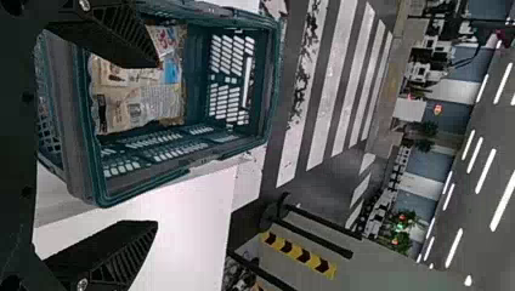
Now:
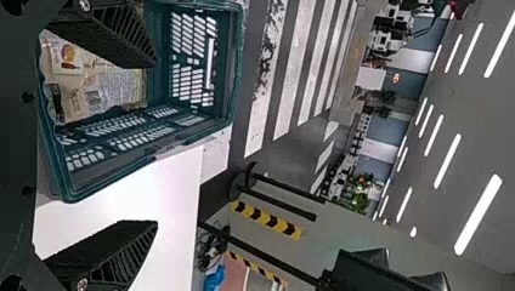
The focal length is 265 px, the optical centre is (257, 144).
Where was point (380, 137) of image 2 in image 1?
[422, 172]
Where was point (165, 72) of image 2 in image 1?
[203, 91]
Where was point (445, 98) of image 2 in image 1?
[495, 131]
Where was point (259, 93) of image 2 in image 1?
[293, 123]
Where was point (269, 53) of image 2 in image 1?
[303, 83]
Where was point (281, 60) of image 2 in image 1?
[315, 88]
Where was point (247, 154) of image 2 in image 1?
[279, 184]
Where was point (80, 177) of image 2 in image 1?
[115, 183]
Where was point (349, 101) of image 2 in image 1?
[386, 133]
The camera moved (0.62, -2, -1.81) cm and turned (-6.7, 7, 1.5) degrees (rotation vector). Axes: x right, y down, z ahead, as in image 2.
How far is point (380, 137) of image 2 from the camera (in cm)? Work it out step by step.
Same point in image 1: (422, 172)
Lens distortion: small
Corrected for the turn = (422, 172) rotated by (6.7, -7, -1.5) degrees = (380, 136)
Parallax in y = 136 - 137 = -1 px, too small to triangulate
Depth by eye ~ 1455.6 cm
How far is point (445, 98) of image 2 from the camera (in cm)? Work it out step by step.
Same point in image 1: (495, 131)
Lens distortion: small
Corrected for the turn = (495, 131) rotated by (6.7, -7, -1.5) degrees = (444, 97)
Parallax in x = 444 - 445 = -1 px, too small to triangulate
Depth by eye ~ 766.3 cm
